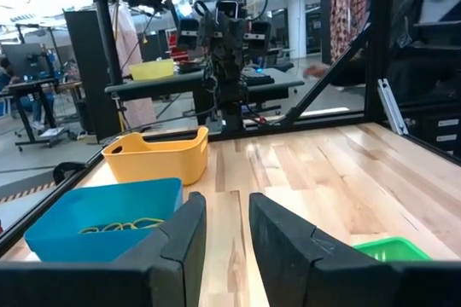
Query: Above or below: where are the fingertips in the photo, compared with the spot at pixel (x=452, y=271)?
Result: above
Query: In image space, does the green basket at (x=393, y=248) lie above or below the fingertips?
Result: below
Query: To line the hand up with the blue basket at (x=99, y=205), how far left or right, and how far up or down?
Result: 175 millimetres left; 168 millimetres down
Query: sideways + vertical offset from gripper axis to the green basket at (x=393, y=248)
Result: 160 millimetres right; 106 millimetres down
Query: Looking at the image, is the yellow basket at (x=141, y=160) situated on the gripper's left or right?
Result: left
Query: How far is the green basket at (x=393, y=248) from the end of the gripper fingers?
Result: about 219 millimetres
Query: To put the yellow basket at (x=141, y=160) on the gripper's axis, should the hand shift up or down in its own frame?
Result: down
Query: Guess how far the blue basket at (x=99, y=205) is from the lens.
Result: about 437 millimetres
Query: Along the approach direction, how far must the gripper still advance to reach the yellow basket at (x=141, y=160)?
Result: about 384 millimetres
